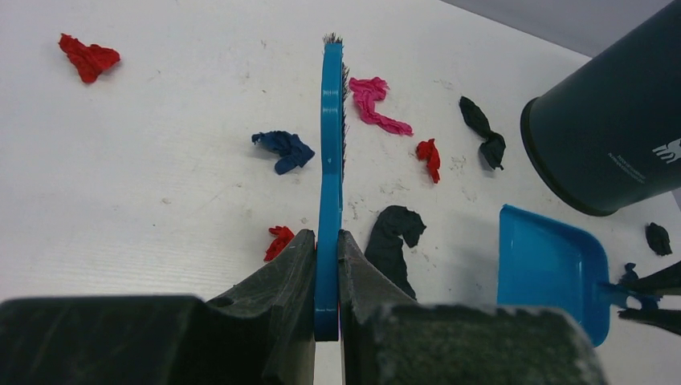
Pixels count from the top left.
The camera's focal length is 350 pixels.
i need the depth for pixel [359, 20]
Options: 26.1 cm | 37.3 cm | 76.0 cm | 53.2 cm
53.2 cm
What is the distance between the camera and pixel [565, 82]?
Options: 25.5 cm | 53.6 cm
53.6 cm
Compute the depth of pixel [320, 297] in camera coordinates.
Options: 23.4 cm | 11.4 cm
11.4 cm
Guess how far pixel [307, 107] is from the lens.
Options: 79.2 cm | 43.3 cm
43.3 cm
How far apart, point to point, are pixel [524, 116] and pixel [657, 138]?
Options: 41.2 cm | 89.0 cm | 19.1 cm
19.1 cm
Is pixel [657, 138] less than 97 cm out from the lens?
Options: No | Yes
Yes
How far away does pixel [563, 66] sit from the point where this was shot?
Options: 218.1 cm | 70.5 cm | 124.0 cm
70.5 cm
